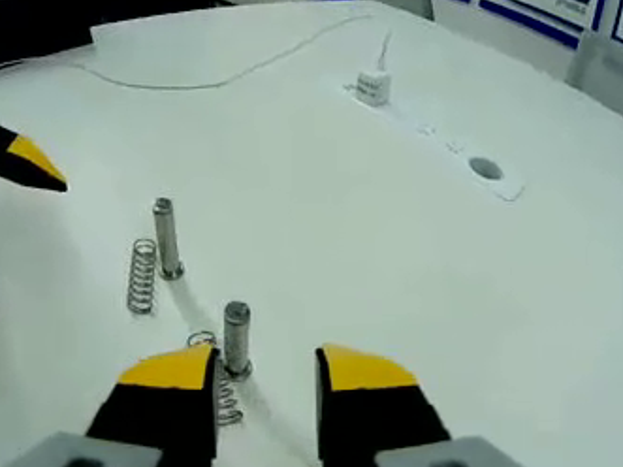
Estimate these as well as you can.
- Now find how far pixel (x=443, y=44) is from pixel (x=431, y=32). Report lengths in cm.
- Close to 9.0 cm.
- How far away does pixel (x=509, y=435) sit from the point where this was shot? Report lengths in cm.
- Somewhere near 18.7 cm.
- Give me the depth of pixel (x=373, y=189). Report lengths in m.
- 0.338 m or so.
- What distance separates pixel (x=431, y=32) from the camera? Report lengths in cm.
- Maybe 82.4 cm.
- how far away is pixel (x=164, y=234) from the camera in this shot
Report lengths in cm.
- I'd estimate 21.4 cm.
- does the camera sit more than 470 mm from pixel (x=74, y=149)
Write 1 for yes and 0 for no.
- 0
